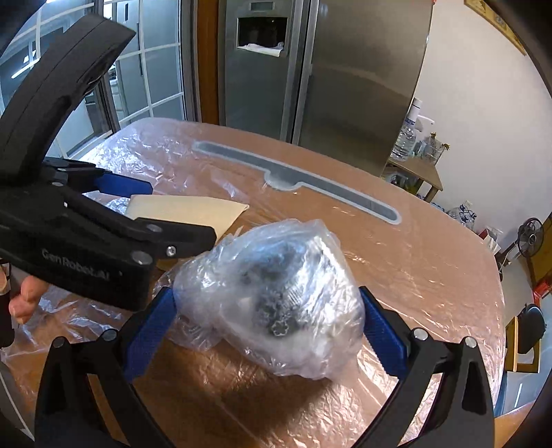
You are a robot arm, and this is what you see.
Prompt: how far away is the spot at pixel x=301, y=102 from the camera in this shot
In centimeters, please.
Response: Roughly 78.6 cm.

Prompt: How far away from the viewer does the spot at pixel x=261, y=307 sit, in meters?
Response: Roughly 0.093 m.

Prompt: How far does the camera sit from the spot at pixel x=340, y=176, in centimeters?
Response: Roughly 23.5 cm.

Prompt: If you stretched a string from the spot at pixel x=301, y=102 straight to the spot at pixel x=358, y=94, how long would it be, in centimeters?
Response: Roughly 25.3 cm.

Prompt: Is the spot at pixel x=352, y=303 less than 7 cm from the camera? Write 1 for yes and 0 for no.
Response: 0

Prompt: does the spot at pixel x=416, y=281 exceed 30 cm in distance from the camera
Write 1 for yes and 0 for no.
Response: 0

